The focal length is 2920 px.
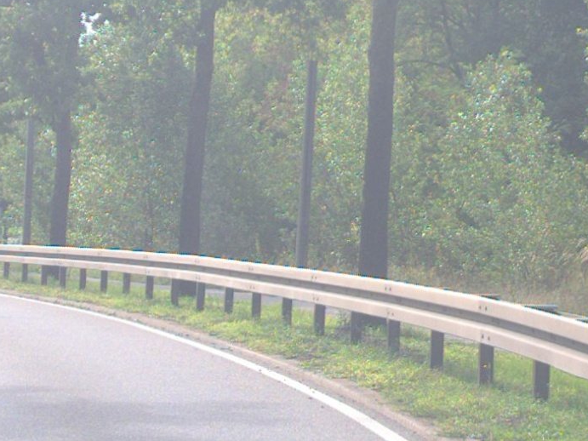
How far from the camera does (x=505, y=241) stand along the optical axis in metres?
50.1

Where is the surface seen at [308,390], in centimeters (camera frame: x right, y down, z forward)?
(11, 127, 2201)

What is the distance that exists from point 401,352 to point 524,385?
377cm

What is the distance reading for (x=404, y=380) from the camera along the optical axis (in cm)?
2148

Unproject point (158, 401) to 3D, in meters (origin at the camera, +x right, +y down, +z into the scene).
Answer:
(-0.97, 1.29, 20.92)

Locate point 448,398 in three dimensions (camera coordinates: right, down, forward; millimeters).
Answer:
(1035, 1191, 19607)

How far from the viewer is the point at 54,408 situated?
2019 cm

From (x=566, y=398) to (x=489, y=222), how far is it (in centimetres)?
3107

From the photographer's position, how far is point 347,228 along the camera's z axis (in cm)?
5905

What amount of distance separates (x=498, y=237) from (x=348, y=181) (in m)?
9.82

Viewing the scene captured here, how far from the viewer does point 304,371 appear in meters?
24.2

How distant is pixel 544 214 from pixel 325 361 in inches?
1013

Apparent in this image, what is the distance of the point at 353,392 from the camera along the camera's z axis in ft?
70.7

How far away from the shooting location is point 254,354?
26698 mm

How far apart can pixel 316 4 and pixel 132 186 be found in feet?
114

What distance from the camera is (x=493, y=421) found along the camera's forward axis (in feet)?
58.0

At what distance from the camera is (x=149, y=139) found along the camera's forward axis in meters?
70.2
